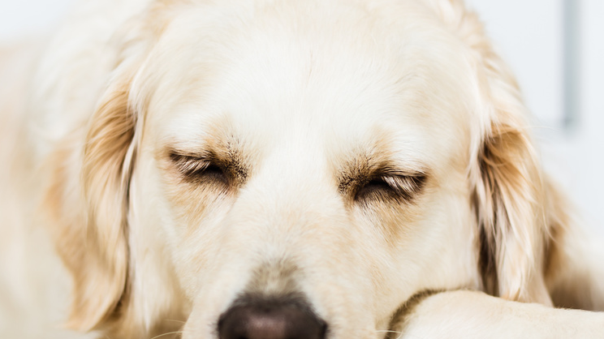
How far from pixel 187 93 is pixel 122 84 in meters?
0.20

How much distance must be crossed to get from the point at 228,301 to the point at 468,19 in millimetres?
758

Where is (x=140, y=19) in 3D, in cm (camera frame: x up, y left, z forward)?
(26, 28, 163)

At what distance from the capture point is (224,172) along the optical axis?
4.50 ft

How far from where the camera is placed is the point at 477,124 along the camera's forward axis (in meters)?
1.51

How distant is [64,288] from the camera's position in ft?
5.77

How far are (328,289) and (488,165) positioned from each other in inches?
19.4

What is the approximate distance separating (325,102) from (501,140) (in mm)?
352

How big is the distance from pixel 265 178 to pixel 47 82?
2.40 feet

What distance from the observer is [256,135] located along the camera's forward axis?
52.2 inches

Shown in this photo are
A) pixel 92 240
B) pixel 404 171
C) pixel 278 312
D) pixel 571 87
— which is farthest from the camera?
pixel 571 87

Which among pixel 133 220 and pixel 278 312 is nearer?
pixel 278 312

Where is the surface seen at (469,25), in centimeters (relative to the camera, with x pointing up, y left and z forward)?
(25, -28, 163)

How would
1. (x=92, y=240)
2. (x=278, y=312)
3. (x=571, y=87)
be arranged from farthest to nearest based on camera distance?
1. (x=571, y=87)
2. (x=92, y=240)
3. (x=278, y=312)

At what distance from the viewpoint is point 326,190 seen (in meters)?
1.29

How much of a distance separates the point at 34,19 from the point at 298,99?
5.63 ft

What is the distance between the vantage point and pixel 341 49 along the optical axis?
1.39 meters

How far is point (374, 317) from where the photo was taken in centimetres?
123

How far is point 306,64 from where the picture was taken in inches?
53.6

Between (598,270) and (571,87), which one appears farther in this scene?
(571,87)

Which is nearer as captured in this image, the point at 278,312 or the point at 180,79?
the point at 278,312

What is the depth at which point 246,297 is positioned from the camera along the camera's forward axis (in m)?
1.11

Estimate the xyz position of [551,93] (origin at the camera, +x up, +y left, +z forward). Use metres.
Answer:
(0.22, -0.74, 2.83)
